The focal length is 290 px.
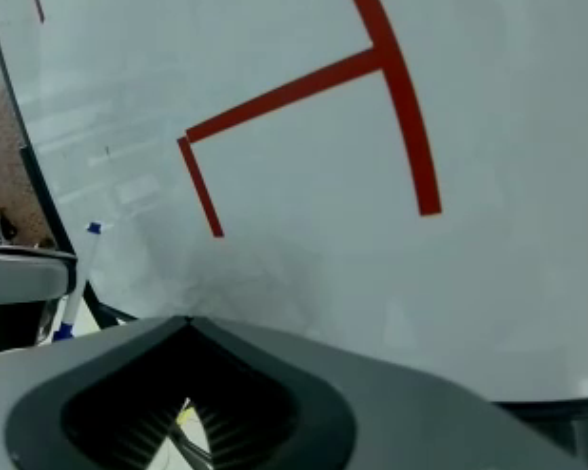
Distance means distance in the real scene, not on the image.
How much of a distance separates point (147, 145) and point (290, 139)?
12.5 cm

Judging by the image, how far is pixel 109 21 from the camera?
151mm

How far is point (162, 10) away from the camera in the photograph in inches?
5.29

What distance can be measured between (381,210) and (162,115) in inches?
6.20

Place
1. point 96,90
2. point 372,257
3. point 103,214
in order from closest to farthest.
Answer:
point 372,257, point 96,90, point 103,214

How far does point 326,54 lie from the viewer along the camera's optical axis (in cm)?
12.3

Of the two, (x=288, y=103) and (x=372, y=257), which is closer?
(x=288, y=103)

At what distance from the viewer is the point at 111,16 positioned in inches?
5.83

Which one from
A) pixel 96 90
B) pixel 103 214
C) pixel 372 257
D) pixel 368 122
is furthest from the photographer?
pixel 103 214

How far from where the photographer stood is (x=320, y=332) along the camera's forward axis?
0.714 feet

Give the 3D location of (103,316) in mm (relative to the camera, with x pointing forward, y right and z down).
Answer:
(445, -326, 165)

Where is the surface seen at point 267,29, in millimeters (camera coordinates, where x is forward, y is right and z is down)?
(125, -7, -103)

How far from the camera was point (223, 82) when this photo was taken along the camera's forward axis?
14.9 centimetres

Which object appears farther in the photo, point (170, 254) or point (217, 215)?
point (170, 254)

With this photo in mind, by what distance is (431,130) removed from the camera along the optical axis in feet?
0.413

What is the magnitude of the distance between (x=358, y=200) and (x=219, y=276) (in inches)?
5.34

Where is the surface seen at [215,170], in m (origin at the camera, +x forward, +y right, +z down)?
(0.185, -0.051, -0.043)

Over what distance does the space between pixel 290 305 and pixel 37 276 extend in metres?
0.173

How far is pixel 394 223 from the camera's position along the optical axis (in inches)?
6.11

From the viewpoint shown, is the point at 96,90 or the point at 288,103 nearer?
the point at 288,103

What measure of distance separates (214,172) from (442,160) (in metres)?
0.134

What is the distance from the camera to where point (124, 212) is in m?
0.263

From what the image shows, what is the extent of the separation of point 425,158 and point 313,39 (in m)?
0.076
